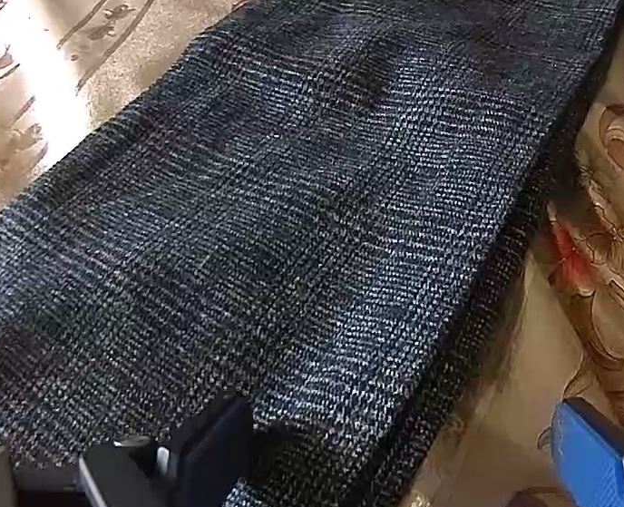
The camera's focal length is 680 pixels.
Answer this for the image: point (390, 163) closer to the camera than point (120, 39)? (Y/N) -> Y
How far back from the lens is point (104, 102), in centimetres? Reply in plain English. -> Point (104, 102) appears at a camera distance of 27 cm.
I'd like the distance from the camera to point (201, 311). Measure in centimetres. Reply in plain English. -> The distance from the camera to point (201, 311) comes out to 18 cm.
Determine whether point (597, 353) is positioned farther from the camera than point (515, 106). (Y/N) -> N
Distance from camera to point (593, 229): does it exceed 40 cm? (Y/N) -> N
